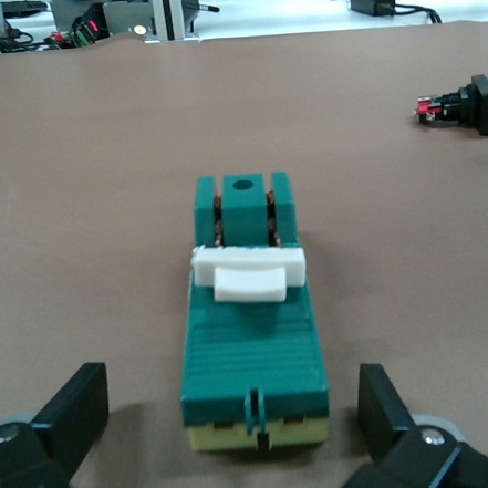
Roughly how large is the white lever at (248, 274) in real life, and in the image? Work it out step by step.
Real span ≈ 3.7 cm
Edge pixels: (194, 274), (304, 274)
Span in pixels = 304 - 194 = 110 px
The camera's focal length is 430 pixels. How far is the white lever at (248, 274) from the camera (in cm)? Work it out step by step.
Distance from the camera = focal length · real span / span in pixels = 430 · 3.7 / 110 = 14.5 cm
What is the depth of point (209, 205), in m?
0.171
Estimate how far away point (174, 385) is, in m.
0.158
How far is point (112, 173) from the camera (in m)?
0.302
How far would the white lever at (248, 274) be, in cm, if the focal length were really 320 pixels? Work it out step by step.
Distance from the camera = focal length · real span / span in pixels = 320 · 3.7 / 110 = 10.8 cm
